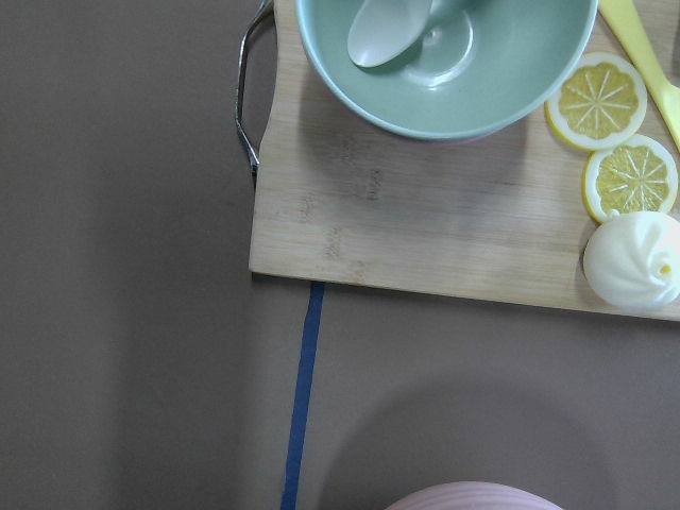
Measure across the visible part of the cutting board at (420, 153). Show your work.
True size: about 19.3 cm
Opposite edges: (265, 135), (581, 172)
Size in pixels = sqrt((581 - 265)^2 + (172 - 135)^2) = 318 px
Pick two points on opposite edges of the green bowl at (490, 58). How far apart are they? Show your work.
True size: about 11.6 cm
Opposite edges: (316, 70), (571, 70)
Size in pixels = 571 - 316 = 255 px
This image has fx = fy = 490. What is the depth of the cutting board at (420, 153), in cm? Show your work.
Distance from the camera = focal length * true size / size in pixels = 490 * 19.3 / 318 = 29.7 cm
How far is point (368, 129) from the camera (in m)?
0.296
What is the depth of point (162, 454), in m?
0.323
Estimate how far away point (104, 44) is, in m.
0.302
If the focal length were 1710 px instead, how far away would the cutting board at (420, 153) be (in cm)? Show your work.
Distance from the camera = focal length * true size / size in pixels = 1710 * 19.3 / 318 = 103.8 cm
